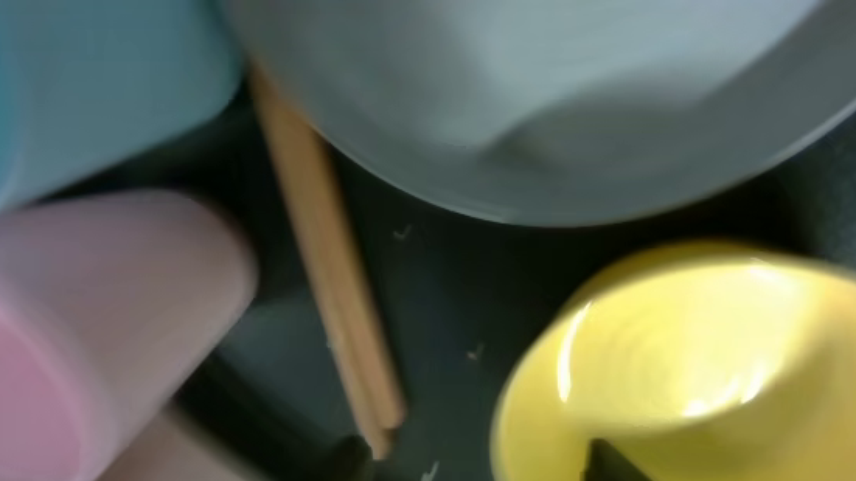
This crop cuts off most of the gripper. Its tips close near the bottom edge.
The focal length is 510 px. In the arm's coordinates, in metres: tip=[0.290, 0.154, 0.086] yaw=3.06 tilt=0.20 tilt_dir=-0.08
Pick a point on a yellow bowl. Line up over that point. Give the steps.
Yellow bowl: at (772, 382)
Spot straight below the gripper: (526, 271)
Offset right in the image ≈ 0.086 m
Offset up in the image ≈ -0.032 m
Image right, in the arm's axes = (cos(yaw), sin(yaw)) = (cos(3.06), sin(3.06)) = (-0.997, 0.082)
Image up, in the arm's axes = (-sin(yaw), cos(yaw)) = (-0.082, -0.997)
Move = offset right × image right + offset up × image up = 0.086 × (-0.997, 0.082) + (-0.032) × (-0.082, -0.997) = (-0.083, 0.039) m
Goal = tip + move = (0.290, 0.154) + (-0.083, 0.039) = (0.207, 0.193) m
Distance to move = √((-0.083)² + 0.039²) = 0.092 m
Lined up before moving (within 0.02 m)? 0.092 ≥ 0.02, so no
